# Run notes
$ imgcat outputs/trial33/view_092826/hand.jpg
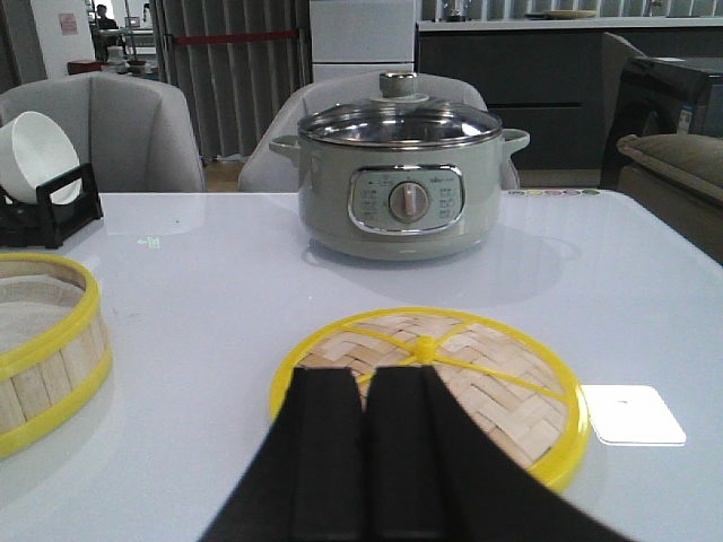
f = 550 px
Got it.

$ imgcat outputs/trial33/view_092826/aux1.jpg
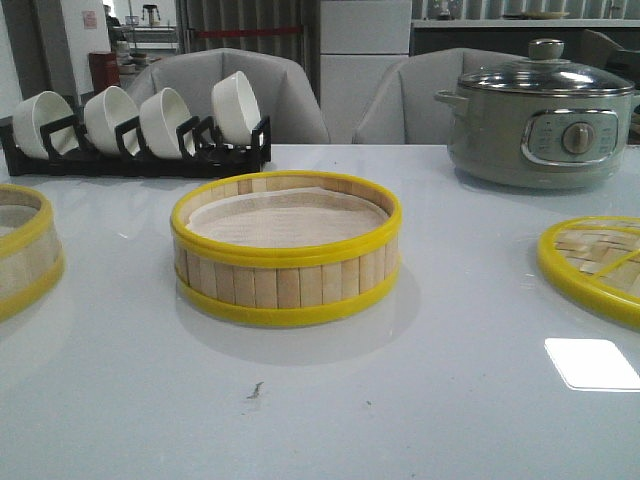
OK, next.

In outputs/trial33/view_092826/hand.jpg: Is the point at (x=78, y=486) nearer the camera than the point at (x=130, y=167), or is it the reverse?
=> The point at (x=78, y=486)
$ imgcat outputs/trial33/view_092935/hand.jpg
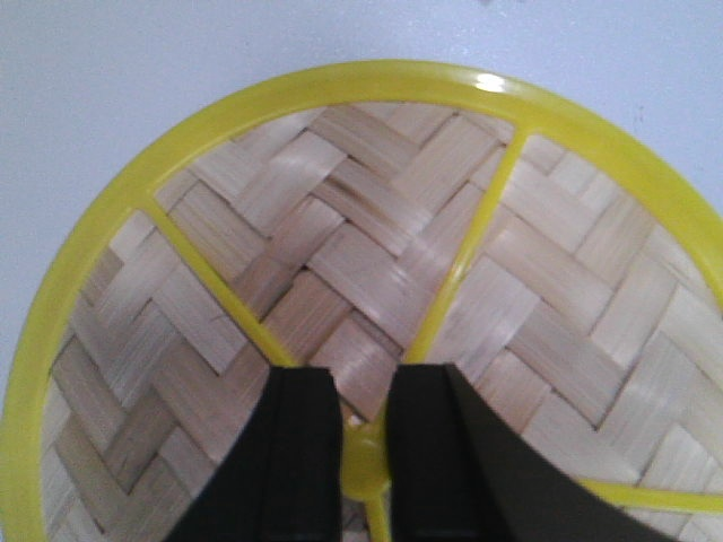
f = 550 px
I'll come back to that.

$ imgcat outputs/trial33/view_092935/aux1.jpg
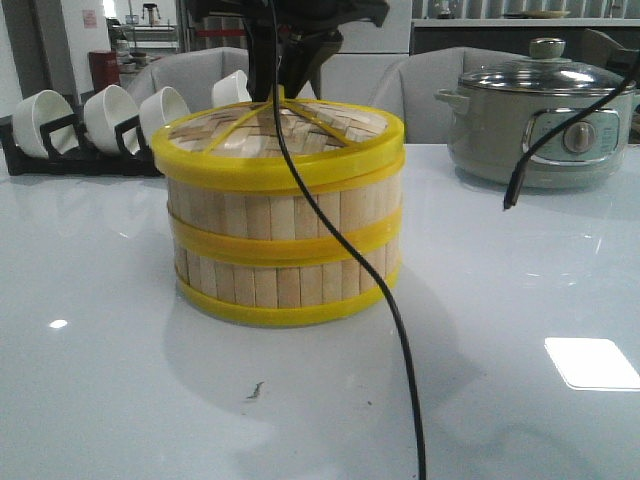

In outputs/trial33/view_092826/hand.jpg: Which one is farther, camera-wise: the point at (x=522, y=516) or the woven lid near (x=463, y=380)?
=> The woven lid near (x=463, y=380)
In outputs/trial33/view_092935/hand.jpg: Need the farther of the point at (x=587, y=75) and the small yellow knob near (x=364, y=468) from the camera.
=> The point at (x=587, y=75)
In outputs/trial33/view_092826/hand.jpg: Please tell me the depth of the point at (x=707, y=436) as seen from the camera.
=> 37.3 cm
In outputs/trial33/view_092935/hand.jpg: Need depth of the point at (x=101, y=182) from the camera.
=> 31.4 cm
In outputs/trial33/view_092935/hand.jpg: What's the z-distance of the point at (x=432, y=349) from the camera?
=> 13.7 cm
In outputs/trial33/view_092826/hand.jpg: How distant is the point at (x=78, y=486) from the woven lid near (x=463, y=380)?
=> 25.0 cm
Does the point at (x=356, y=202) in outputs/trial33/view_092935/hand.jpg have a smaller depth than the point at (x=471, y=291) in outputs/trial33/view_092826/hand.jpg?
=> Yes
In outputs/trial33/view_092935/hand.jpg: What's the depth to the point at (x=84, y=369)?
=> 15.2 cm
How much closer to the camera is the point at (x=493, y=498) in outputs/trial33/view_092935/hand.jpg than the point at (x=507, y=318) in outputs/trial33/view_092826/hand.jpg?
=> 44.2 cm
